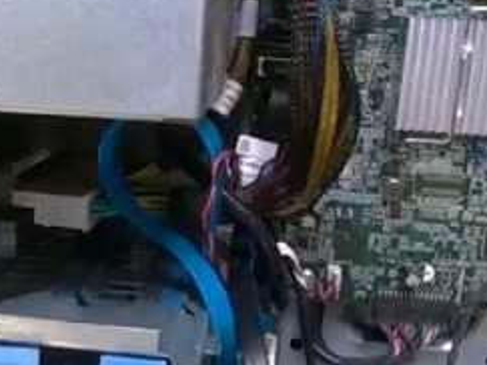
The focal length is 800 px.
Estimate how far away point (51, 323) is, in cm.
19.2
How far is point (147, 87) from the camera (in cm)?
16.5
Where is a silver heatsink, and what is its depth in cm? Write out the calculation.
Position in the image: (463, 61)
Edge pixels: (458, 135), (471, 16)
Size in the image = √((471 - 458)² + (135 - 16)²) = 120 px
True size ≈ 4.2 cm
Distance from the camera = focal length · true size / size in the image = 800 · 4.2 / 120 = 28.0 cm
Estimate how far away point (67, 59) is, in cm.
16.6
